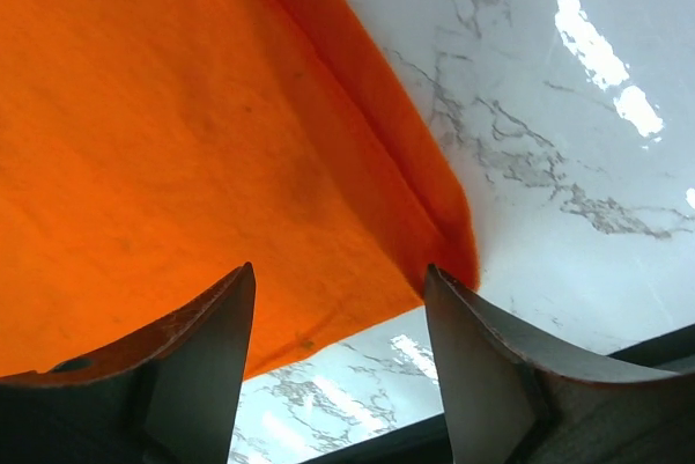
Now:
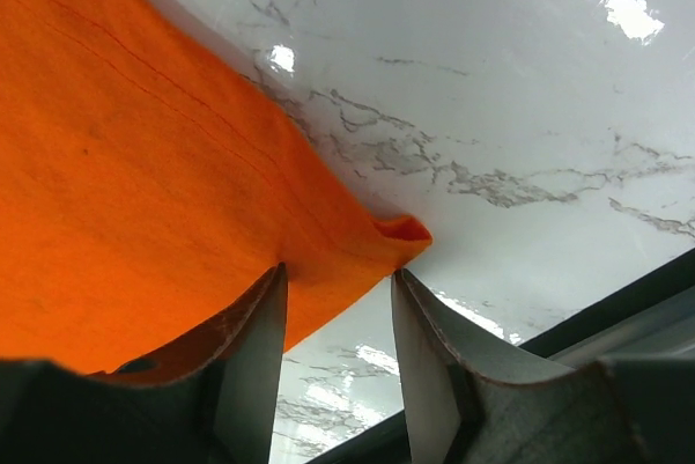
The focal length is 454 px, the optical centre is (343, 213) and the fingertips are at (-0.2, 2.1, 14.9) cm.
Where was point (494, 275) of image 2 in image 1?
[570, 295]
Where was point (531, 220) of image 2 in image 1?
[623, 249]
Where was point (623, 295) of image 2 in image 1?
[680, 336]
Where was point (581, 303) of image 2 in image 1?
[639, 336]
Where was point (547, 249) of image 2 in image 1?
[628, 278]
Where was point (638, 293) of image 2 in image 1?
out of view
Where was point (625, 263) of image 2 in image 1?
[691, 304]
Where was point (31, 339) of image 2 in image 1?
[100, 280]
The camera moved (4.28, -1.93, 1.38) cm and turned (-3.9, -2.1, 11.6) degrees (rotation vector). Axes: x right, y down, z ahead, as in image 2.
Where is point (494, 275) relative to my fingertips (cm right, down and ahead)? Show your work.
Match in image 1: (570, 295)
Lens distortion: small
Corrected for the turn = (570, 295) rotated by (3.9, 2.1, -11.6) degrees = (599, 216)
Shift in x = 599 - 494 = 105 px
Pixels from centre = 599 - 343 = 256 px
Depth = (focal length × move right - pixels from centre × move ahead) / shift = (454 × 4.28 - 256 × 1.38) / 105 = (1943.12 - 353.28) / 105 = 1589.84 / 105 = 15.1 cm
Right of the camera = (x - centre x) × depth / focal length = (494 - 343) × 15.1 / 454 = 5.0 cm
Down from the camera = (y - centre y) × depth / focal length = (275 - 213) × 15.1 / 454 = 2.1 cm
Offset = (right, down, depth) - fingertips = (5.0, 2.1, 15.1) - (-0.2, 2.1, 14.9) = (5.2, 0.0, 0.2) cm
Between the fingers? no
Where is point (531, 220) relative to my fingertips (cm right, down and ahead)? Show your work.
Match in image 1: (623, 249)
Lens distortion: small
Corrected for the turn = (623, 249) rotated by (3.9, 2.1, -11.6) degrees = (645, 159)
Shift in x = 645 - 531 = 114 px
Pixels from centre = 645 - 343 = 302 px
Depth = (focal length × move right - pixels from centre × move ahead) / shift = (454 × 4.28 - 302 × 1.38) / 114 = (1943.12 - 416.76) / 114 = 1526.36 / 114 = 13.4 cm
Right of the camera = (x - centre x) × depth / focal length = (531 - 343) × 13.4 / 454 = 5.5 cm
Down from the camera = (y - centre y) × depth / focal length = (220 - 213) × 13.4 / 454 = 0.2 cm
Offset = (right, down, depth) - fingertips = (5.5, 0.2, 13.4) - (-0.2, 2.1, 14.9) = (5.7, -1.9, -1.5) cm
Between the fingers? no
